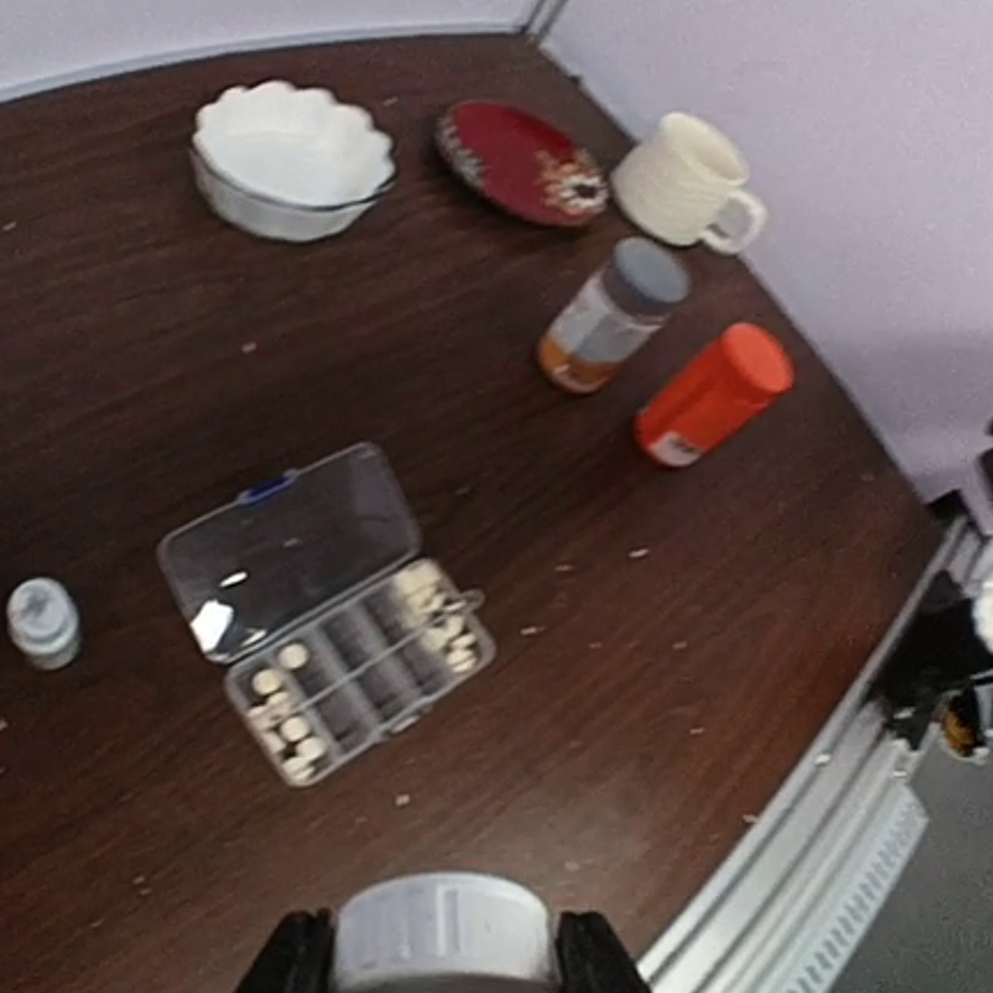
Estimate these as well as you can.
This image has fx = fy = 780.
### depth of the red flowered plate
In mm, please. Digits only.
604

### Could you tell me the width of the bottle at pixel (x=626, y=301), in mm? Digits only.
49

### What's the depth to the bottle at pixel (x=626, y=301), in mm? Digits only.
439

